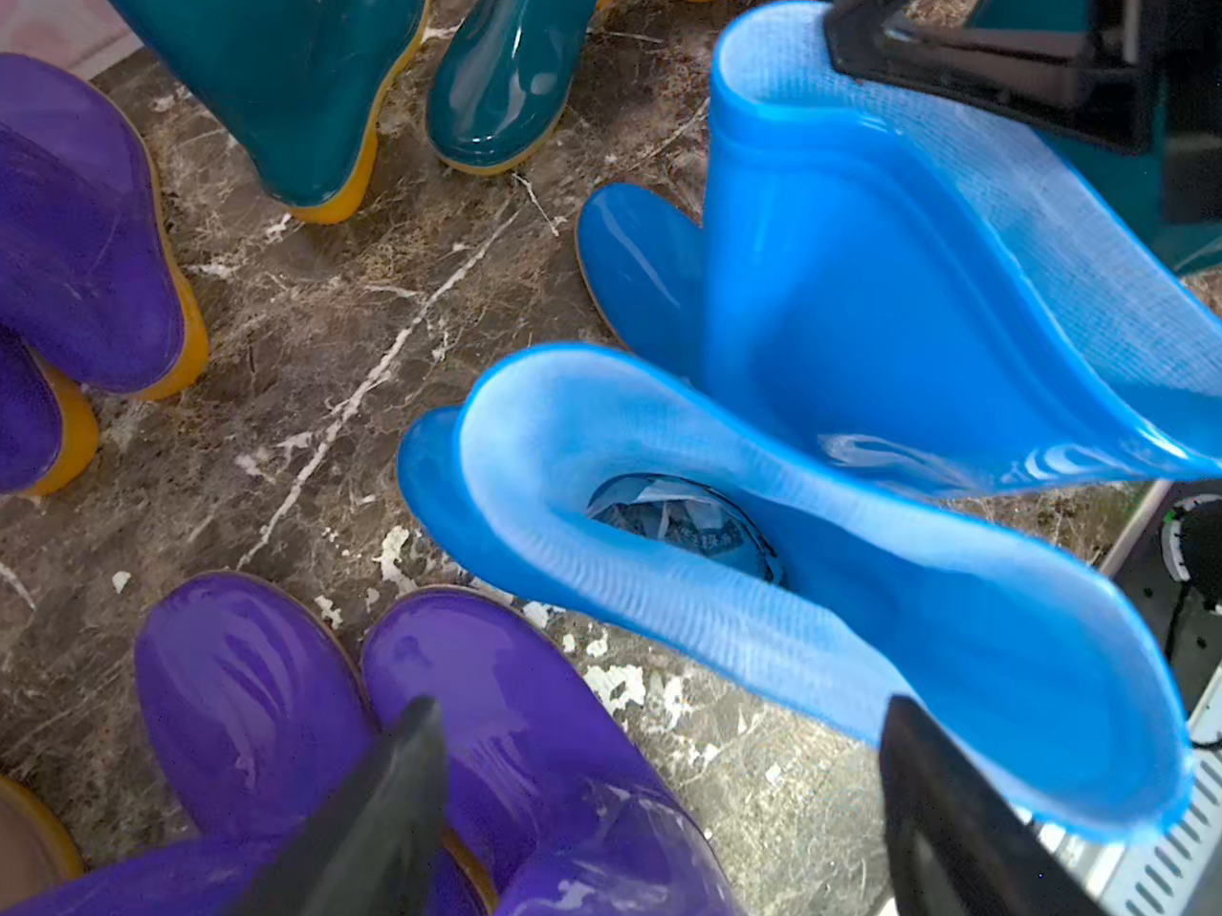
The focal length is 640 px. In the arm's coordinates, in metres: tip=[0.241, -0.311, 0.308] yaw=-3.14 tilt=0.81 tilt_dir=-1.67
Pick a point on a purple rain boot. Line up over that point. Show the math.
Purple rain boot: at (580, 806)
Where the gripper would land: (605, 637)
Error right in the image ~ -0.011 m
Error up in the image ~ -0.061 m
Image right, in the arm's axes = (cos(yaw), sin(yaw)) = (cos(-3.14), sin(-3.14)) = (-1.000, -0.002)
Image up, in the arm's axes = (-sin(yaw), cos(yaw)) = (0.002, -1.000)
Move = error right * image right + error up * image up = -0.011 * (-1.000, -0.002) + (-0.061) * (0.002, -1.000) = (0.011, 0.061) m
Goal = tip + move = (0.241, -0.311) + (0.011, 0.061) = (0.252, -0.250) m
Length of the move = sqrt(0.011**2 + 0.061**2) = 0.062 m
Lined up before moving (within 0.02 m)? 0.062 >= 0.02, so no
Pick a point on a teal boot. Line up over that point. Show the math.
Teal boot: at (281, 13)
Where the gripper would land: (605, 637)
Error right in the image ~ -0.167 m
Error up in the image ~ 0.270 m
Image right, in the arm's axes = (cos(yaw), sin(yaw)) = (cos(-3.14), sin(-3.14)) = (-1.000, -0.002)
Image up, in the arm's axes = (-sin(yaw), cos(yaw)) = (0.002, -1.000)
Move = error right * image right + error up * image up = -0.167 * (-1.000, -0.002) + 0.270 * (0.002, -1.000) = (0.168, -0.270) m
Goal = tip + move = (0.241, -0.311) + (0.168, -0.270) = (0.409, -0.581) m
Length of the move = sqrt(0.168**2 + (-0.270)**2) = 0.318 m
Lined up before moving (within 0.02 m)? 0.318 >= 0.02, so no
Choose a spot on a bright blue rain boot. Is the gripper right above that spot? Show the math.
Bright blue rain boot: at (912, 300)
Where the gripper would land: (605, 637)
Error right in the image ~ 0.085 m
Error up in the image ~ 0.098 m
Image right, in the arm's axes = (cos(yaw), sin(yaw)) = (cos(-3.14), sin(-3.14)) = (-1.000, -0.002)
Image up, in the arm's axes = (-sin(yaw), cos(yaw)) = (0.002, -1.000)
Move = error right * image right + error up * image up = 0.085 * (-1.000, -0.002) + 0.098 * (0.002, -1.000) = (-0.085, -0.098) m
Goal = tip + move = (0.241, -0.311) + (-0.085, -0.098) = (0.156, -0.409) m
Length of the move = sqrt((-0.085)**2 + (-0.098)**2) = 0.130 m
Lined up (within 0.02 m)? 0.130 >= 0.02, so no
